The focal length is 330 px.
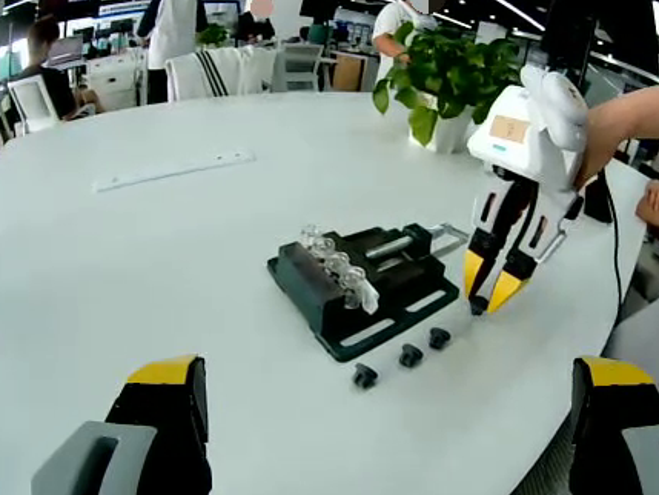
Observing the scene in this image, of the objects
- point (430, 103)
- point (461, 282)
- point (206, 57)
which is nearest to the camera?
point (461, 282)

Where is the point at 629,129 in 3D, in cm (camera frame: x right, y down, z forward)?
(24.3, -9.5, 16.6)

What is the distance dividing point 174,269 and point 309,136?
20.95 inches

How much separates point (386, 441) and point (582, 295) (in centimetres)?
34.5

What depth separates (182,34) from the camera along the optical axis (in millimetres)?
1804

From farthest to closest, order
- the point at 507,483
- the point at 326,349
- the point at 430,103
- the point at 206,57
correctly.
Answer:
the point at 206,57 → the point at 430,103 → the point at 326,349 → the point at 507,483

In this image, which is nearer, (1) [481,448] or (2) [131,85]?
(1) [481,448]

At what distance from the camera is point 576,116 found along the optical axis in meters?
0.131

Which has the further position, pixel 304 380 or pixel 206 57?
pixel 206 57

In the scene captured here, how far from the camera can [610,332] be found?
27.9 cm

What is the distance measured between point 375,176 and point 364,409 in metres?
0.453

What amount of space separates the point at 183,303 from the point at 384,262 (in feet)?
0.653

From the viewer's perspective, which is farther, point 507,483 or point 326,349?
point 326,349

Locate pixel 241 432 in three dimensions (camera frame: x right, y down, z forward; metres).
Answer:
(-0.065, 0.126, 0.190)

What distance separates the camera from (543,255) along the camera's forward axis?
0.213m

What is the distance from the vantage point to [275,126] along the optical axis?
2.589 ft

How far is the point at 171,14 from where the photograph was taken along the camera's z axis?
1.663 m

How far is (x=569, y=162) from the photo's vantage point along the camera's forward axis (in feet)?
0.527

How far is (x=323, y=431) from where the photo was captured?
0.650ft

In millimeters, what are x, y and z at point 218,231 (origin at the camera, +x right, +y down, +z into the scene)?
(-139, -18, 388)

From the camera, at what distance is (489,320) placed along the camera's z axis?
30.1cm

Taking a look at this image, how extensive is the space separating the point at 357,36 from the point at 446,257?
536.6 cm

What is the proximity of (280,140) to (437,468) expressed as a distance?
2.249 feet
